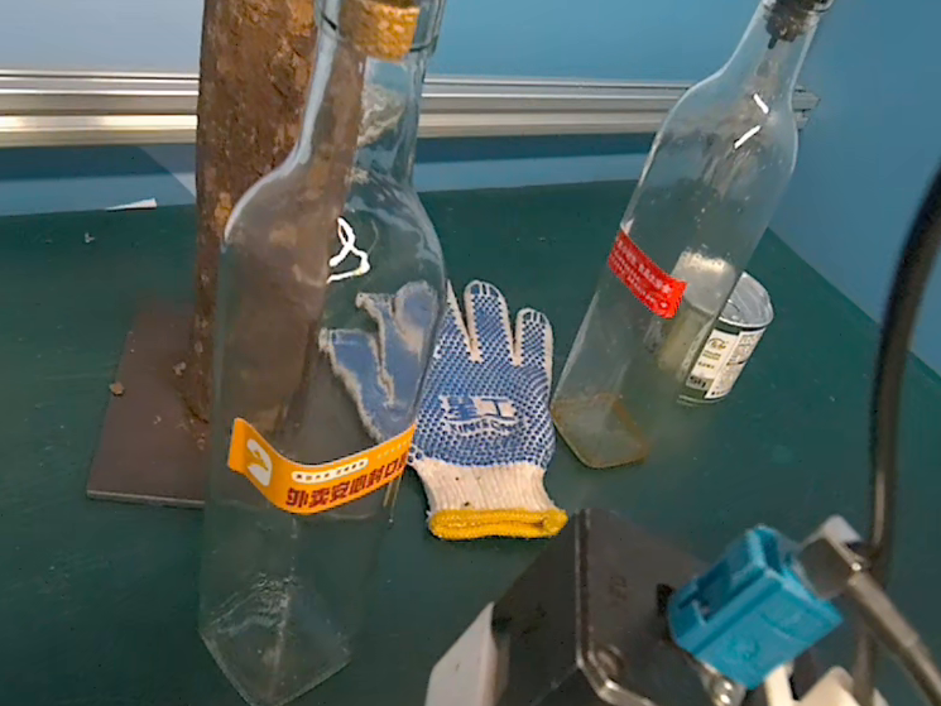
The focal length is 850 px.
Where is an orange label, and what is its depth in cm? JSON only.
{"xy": [306, 486], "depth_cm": 25.9}
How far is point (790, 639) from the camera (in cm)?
10.5
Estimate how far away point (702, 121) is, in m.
0.384
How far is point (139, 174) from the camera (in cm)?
51.9
